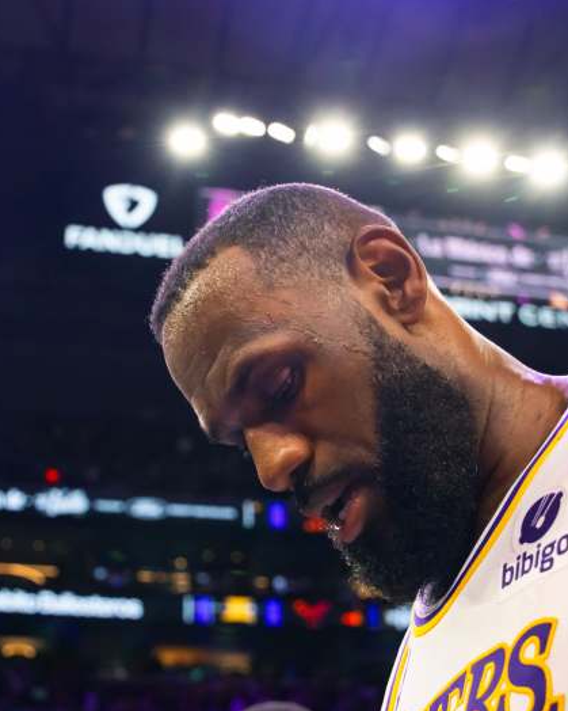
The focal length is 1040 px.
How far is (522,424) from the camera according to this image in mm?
1153

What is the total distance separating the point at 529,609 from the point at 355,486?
0.83ft

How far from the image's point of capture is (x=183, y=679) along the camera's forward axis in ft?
63.2

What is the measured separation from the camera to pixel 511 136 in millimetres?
10943

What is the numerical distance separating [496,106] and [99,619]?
39.4ft

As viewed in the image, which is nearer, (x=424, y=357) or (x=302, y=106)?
(x=424, y=357)

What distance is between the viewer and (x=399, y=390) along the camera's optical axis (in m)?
1.16

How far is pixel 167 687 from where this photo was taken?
733 inches

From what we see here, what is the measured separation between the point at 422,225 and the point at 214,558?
9.43 m

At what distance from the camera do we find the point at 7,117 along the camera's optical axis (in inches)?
396

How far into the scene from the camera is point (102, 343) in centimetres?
1184

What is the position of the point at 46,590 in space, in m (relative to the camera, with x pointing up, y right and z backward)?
(-4.01, -4.05, -17.47)

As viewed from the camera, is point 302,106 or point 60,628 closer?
point 302,106

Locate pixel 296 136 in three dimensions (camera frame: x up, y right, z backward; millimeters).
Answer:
(2156, 117, -10443)

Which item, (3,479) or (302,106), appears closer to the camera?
(302,106)

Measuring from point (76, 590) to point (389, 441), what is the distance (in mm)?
17209

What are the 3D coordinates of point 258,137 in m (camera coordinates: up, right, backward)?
(2.14, -0.26, -10.39)

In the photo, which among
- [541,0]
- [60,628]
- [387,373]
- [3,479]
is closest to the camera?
[387,373]

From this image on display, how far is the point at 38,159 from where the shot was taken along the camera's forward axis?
10225mm

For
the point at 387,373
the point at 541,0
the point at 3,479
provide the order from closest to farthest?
the point at 387,373 → the point at 541,0 → the point at 3,479

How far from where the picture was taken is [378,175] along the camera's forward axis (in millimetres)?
10290

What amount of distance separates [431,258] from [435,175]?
164 cm

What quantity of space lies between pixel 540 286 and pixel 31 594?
1155 centimetres
